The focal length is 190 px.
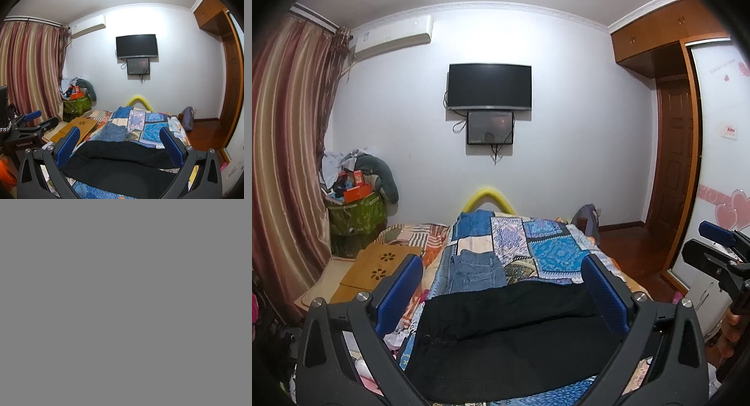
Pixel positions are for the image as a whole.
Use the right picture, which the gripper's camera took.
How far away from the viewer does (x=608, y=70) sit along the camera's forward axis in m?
1.485

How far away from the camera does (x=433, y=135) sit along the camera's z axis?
1540 mm

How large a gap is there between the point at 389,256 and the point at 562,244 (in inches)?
33.09

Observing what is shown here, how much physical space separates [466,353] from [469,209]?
1.496 meters

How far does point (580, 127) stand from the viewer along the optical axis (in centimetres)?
166.8

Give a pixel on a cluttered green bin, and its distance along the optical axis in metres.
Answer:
[358, 212], 1.204 metres

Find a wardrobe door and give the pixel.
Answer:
(719,156)

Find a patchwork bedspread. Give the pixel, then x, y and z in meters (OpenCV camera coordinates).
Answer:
(532, 249), at (0.138, 0.220, 0.846)

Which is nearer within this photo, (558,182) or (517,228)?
(517,228)

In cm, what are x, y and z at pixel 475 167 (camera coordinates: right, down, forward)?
(-23.5, -29.8, 168.0)

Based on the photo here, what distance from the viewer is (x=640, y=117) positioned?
66.70 inches

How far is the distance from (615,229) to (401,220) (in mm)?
2446

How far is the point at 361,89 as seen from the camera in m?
1.267

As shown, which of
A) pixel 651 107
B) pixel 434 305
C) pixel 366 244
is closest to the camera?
pixel 434 305

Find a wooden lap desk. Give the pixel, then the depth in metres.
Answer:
[376, 271], 0.669 metres

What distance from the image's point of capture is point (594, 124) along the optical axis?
1671mm

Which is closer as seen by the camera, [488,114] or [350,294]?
[350,294]

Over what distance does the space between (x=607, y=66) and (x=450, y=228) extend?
2225 mm

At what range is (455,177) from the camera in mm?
1680

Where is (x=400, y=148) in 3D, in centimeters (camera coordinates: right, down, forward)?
(-92.7, -48.4, 152.4)

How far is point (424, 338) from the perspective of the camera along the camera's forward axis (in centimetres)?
35.6
